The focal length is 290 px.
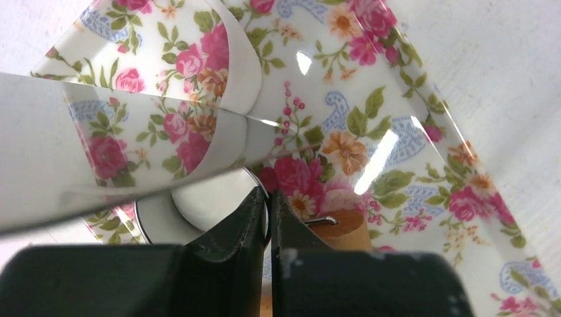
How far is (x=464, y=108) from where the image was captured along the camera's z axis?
5.52 inches

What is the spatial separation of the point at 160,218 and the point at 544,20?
0.214m

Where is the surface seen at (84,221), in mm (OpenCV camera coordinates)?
(-143, 44, 208)

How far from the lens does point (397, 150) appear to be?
0.149 m

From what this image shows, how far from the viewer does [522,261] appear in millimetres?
154

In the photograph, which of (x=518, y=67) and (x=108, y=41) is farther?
(x=108, y=41)

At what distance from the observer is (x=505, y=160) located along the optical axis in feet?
0.472

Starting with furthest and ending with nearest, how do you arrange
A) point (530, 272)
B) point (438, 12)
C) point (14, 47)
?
point (14, 47) > point (530, 272) > point (438, 12)

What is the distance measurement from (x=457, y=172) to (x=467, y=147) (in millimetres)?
13

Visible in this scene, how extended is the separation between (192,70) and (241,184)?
0.070 metres

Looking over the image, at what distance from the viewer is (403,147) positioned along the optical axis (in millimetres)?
148

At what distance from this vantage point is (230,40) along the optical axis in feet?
0.489

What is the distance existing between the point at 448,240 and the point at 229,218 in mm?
128

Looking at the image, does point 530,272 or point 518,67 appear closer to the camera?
point 518,67

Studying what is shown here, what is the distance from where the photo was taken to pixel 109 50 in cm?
16.4

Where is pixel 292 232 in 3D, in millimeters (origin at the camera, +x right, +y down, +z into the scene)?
(4, 22, 87)

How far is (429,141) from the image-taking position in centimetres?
14.5
